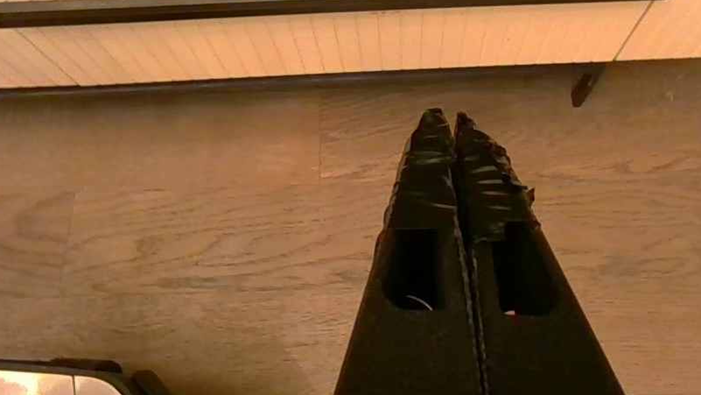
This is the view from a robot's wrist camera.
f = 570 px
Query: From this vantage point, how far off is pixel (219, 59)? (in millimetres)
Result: Approx. 599 millimetres
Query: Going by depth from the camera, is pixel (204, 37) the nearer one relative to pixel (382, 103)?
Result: Yes
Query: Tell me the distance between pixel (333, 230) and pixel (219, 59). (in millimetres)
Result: Approx. 233 millimetres
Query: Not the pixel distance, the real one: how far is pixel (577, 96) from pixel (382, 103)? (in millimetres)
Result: Approx. 243 millimetres
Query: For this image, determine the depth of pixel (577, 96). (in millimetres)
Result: Approx. 672 millimetres
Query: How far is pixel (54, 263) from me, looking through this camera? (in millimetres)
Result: Approx. 712 millimetres
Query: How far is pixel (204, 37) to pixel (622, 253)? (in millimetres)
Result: Approx. 510 millimetres
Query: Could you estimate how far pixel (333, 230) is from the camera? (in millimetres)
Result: Approx. 681 millimetres
